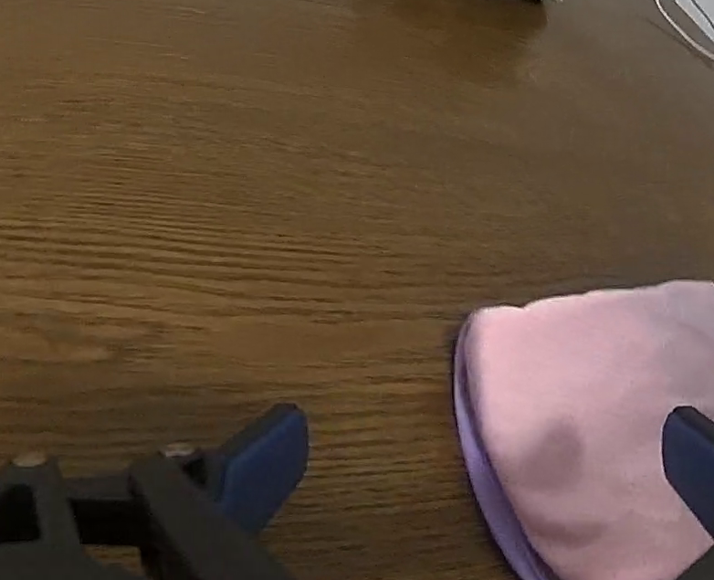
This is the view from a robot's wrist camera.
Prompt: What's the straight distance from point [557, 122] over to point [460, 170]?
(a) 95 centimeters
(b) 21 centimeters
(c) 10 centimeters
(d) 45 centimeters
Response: c

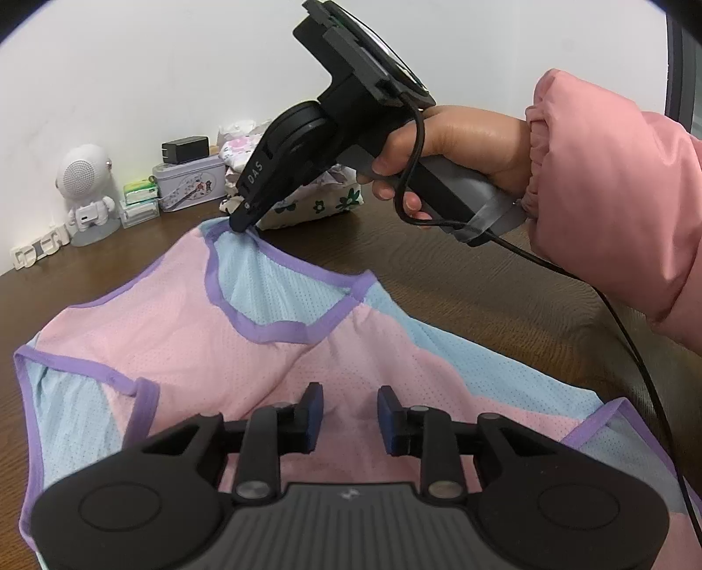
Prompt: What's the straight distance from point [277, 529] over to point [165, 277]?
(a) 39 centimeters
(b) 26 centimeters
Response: b

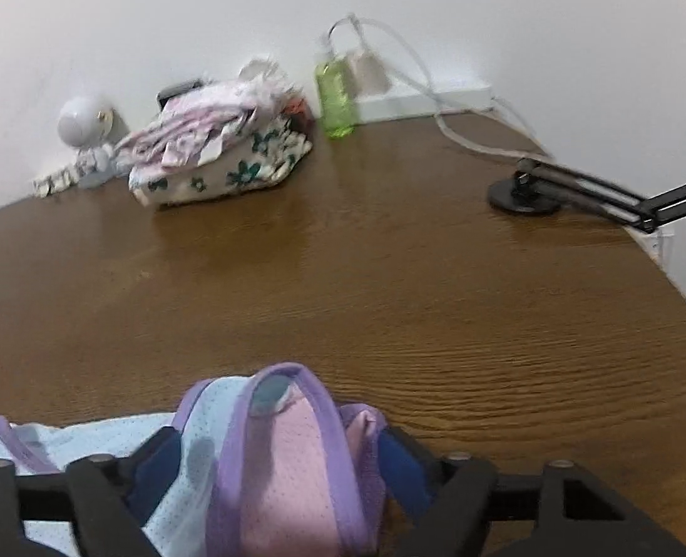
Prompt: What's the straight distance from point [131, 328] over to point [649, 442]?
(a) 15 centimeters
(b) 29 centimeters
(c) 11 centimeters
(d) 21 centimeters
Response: b

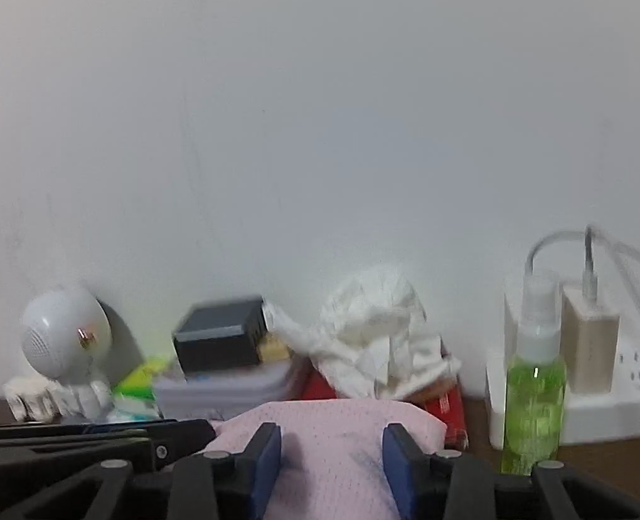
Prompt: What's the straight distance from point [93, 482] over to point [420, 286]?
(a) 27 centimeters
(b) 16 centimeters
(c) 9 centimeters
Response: a

